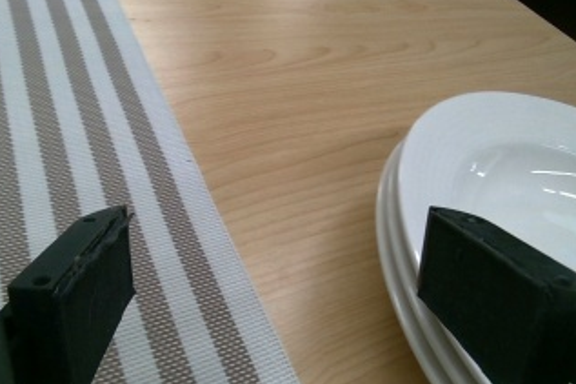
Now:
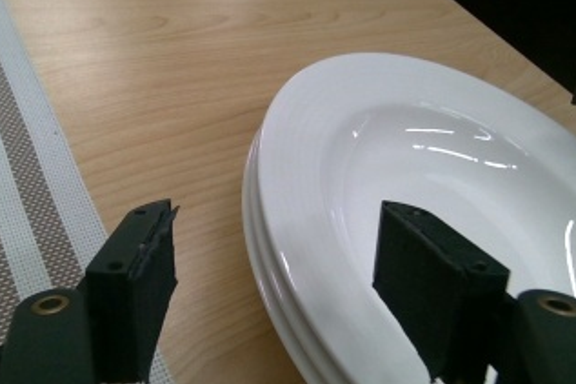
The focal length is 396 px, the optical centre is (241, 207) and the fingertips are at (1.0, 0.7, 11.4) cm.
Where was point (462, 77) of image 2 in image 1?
out of view
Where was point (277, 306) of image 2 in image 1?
[417, 331]
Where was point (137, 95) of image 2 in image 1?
[254, 126]
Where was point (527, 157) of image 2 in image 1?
out of view
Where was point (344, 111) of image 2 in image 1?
[468, 149]
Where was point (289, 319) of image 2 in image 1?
[432, 344]
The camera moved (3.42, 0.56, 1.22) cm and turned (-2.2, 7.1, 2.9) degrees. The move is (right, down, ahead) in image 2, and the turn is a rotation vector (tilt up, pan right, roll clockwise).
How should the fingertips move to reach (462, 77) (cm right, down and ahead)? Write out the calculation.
Match in image 1: out of view, so can't triangulate
Estimated depth: about 22.0 cm
Right of the camera = (x - centre x) * depth / focal length = (462 - 241) * 22.0 / 396 = 12.3 cm
Down from the camera = (y - centre y) * depth / focal length = (77 - 207) * 22.0 / 396 = -7.2 cm
From the fingertips = (right, down, depth) - fingertips = (12.3, -7.2, 22.0) - (1.0, 0.7, 11.4) = (11.3, -7.9, 10.6) cm
Would the fingertips close on that exact spot? no
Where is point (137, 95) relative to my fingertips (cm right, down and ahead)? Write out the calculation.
Match in image 1: (254, 126)
Lens distortion: small
With the camera's turn undone = (254, 126) rotated by (2.2, -7.1, -2.9) degrees = (200, 110)
Parallax in x = 200 - 137 = 63 px
Pixels from centre = 200 - 241 = -41 px
Depth = (focal length * move right - pixels from centre * move ahead) / parallax = (396 * 3.42 - (-41) * 1.22) / 63 = (1354.32 - (-50.02)) / 63 = 1404.34 / 63 = 22.3 cm
Right of the camera = (x - centre x) * depth / focal length = (137 - 241) * 22.3 / 396 = -5.9 cm
Down from the camera = (y - centre y) * depth / focal length = (95 - 207) * 22.3 / 396 = -6.3 cm
From the fingertips = (right, down, depth) - fingertips = (-5.9, -6.3, 22.3) - (1.0, 0.7, 11.4) = (-6.9, -7.0, 10.9) cm
Would the fingertips close on that exact spot? no
